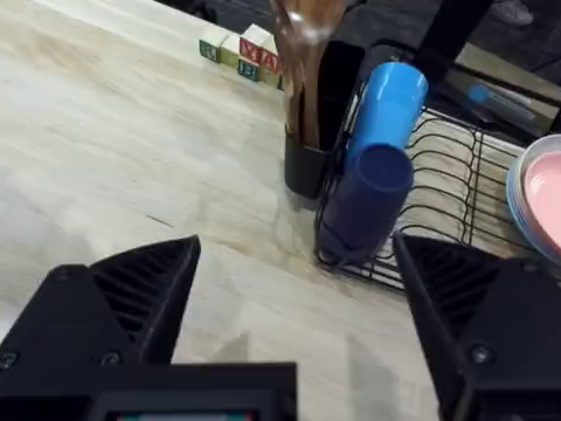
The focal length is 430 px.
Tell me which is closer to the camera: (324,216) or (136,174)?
(324,216)

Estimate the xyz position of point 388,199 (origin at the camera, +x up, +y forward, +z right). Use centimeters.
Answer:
(0.9, 35.7, 9.1)

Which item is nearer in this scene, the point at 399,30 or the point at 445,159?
the point at 445,159

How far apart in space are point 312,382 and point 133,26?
52.3cm

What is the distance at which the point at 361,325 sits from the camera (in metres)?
0.462

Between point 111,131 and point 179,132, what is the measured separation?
0.080m

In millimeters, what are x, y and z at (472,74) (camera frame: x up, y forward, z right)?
(171, 526, 240)

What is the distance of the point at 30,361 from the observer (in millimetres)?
115

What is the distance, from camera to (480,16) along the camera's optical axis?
55.96 inches

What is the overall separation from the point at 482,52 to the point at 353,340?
1772 mm

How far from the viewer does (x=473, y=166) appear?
22.90 inches

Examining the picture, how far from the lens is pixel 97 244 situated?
460 mm

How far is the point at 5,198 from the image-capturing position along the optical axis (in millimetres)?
468

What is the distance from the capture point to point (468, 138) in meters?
0.603

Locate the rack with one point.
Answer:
[472,199]

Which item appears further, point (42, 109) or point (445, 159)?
point (445, 159)

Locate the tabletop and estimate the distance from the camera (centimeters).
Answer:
[64, 153], 50.1 centimeters

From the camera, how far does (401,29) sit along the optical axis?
77.72 inches

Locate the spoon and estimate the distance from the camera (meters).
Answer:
(303, 48), 0.415 meters

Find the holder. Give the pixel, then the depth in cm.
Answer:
(306, 167), 43.1 cm

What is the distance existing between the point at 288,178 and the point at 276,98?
16.3cm
